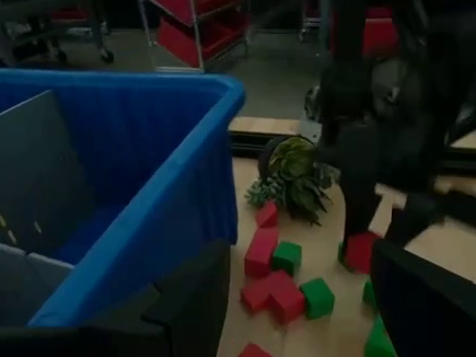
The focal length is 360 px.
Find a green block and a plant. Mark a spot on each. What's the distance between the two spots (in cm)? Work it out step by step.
Green block: pixel (318, 295), depth: about 39.4 cm
Plant: pixel (294, 180), depth: about 53.1 cm
Difference across the image: about 13.4 cm
Depth difference = 53.1 - 39.4 = 13.7 cm
Total distance = sqrt(difference across the image^2 + depth difference^2) = sqrt(13.4^2 + 13.7^2) = 19.2 cm
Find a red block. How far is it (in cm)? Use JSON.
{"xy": [260, 251], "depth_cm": 44.8}
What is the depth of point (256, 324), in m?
0.395
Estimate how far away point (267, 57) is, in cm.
360.9
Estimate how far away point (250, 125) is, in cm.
79.3
